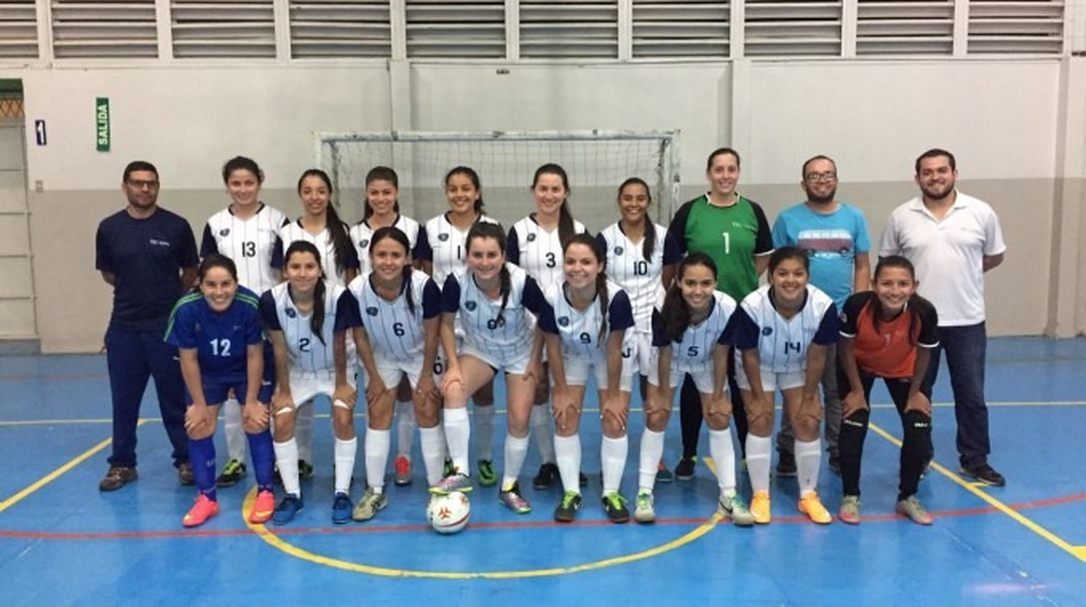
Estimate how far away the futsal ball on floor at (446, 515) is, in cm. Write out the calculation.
Endpoints: (426, 512), (470, 512)
Real size ≈ 22.5 cm
Size in pixels = 470 - 426 = 44 px
Focal length ≈ 790 px
Distance from the camera = focal length * real size / size in pixels = 790 * 22.5 / 44 = 404.0 cm
